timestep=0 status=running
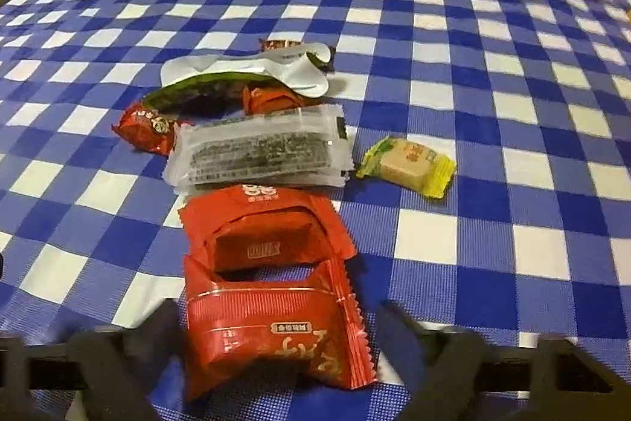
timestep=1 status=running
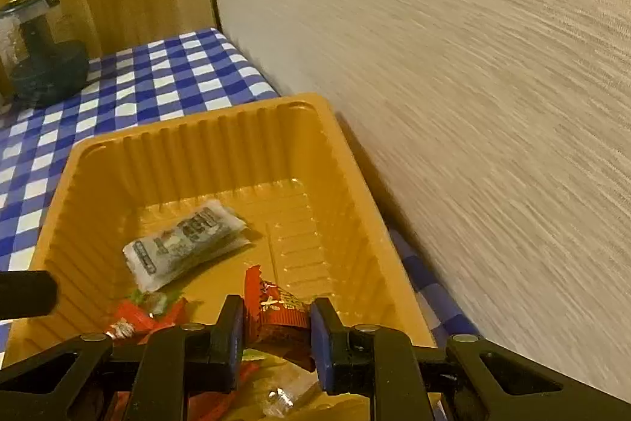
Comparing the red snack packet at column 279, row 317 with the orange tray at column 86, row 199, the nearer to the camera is the red snack packet.
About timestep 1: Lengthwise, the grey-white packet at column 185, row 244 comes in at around 9 centimeters.
